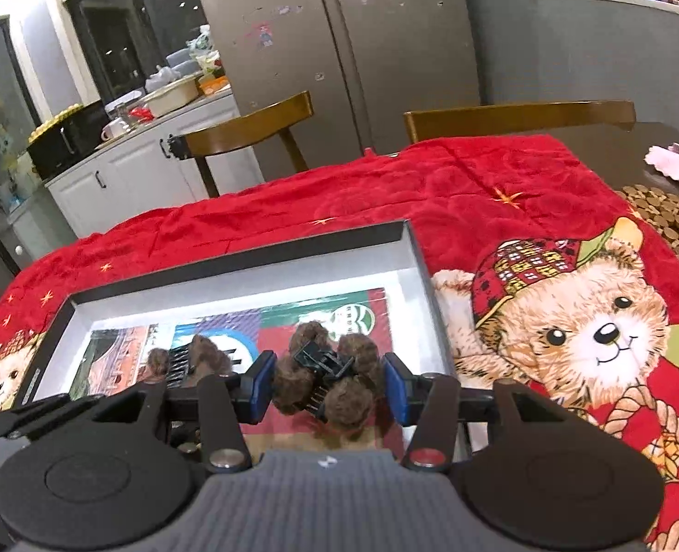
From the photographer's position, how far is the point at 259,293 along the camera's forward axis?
0.802 feet

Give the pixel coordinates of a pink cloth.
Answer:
[673,161]

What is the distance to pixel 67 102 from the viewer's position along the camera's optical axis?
148.7cm

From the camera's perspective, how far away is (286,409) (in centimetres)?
13.4

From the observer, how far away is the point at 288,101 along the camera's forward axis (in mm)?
832

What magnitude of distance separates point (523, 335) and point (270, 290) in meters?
0.171

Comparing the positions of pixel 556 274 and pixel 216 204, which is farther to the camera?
pixel 216 204

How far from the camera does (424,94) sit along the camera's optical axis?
1130mm

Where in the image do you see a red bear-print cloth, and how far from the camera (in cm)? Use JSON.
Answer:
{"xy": [563, 316], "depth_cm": 17.5}

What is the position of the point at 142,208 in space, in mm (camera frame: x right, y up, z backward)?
(-1094, 377, -1666)

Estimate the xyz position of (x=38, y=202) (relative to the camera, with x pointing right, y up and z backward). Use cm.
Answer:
(-190.1, 46.8, -151.2)

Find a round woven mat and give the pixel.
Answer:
[659, 210]

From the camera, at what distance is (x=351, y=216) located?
0.313 meters

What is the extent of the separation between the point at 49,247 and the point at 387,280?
2314 mm

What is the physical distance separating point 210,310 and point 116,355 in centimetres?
9.4

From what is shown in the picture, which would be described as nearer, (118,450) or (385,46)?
(118,450)

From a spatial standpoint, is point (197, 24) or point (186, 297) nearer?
point (186, 297)

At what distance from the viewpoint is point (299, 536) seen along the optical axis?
1.48 inches

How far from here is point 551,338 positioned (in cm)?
16.8

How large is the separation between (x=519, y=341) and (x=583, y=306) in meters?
0.054
